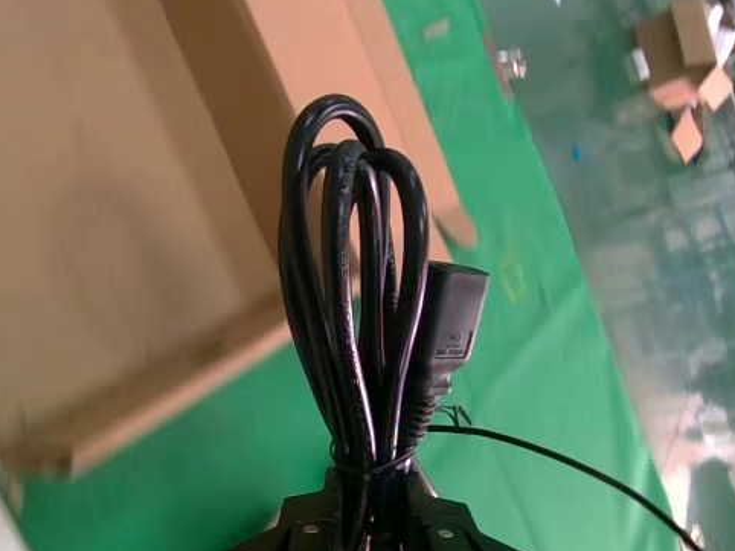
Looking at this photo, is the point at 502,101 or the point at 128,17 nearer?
the point at 128,17

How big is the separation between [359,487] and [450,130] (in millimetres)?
445

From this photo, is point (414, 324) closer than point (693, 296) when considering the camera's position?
Yes

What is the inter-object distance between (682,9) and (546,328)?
4.015m

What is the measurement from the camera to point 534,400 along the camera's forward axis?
538mm

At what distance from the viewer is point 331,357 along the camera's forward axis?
0.133 metres

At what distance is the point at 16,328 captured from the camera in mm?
236

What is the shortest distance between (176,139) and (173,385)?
0.133m

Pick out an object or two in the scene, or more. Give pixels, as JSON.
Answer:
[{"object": "cord", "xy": [360, 310]}]

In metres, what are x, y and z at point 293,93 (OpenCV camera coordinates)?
(-0.040, -0.098, 0.320)

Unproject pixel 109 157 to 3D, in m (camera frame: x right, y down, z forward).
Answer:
(-0.126, -0.057, 0.284)

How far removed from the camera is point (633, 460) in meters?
0.667

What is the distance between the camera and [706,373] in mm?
3535

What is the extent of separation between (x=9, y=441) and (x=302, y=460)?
0.153 meters

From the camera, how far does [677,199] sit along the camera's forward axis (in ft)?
12.683

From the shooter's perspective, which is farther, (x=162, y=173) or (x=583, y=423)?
(x=583, y=423)

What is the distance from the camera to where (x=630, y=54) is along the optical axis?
381.2 centimetres

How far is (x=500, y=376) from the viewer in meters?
0.506
